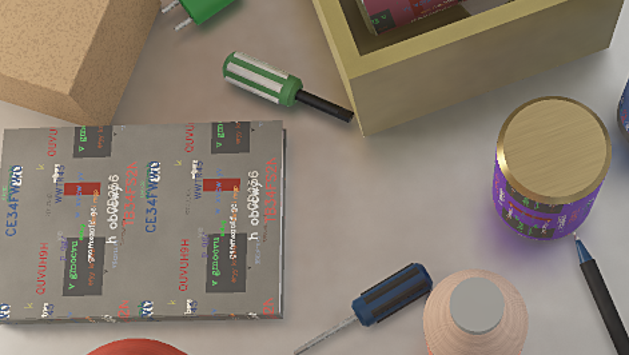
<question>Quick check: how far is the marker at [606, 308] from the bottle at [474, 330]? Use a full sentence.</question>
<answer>Taking depth into account, the marker at [606, 308] and the bottle at [474, 330] are 8.2 inches apart.</answer>
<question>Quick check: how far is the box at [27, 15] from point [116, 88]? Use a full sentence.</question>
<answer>Taking depth into account, the box at [27, 15] and point [116, 88] are 3.5 inches apart.</answer>
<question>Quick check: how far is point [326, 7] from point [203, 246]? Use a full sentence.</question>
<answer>Taking depth into account, point [326, 7] and point [203, 246] are 7.8 inches apart.</answer>
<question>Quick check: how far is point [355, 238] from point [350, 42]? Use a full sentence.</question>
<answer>Taking depth into account, point [355, 238] and point [350, 42] are 6.3 inches apart.</answer>
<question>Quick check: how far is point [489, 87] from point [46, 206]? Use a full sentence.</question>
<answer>Taking depth into account, point [489, 87] and point [46, 206] are 13.4 inches apart.</answer>
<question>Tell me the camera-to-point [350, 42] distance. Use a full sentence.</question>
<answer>Point [350, 42] lies at roughly 28.7 inches from the camera.</answer>
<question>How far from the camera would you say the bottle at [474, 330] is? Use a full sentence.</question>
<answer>The depth of the bottle at [474, 330] is 23.4 inches.</answer>
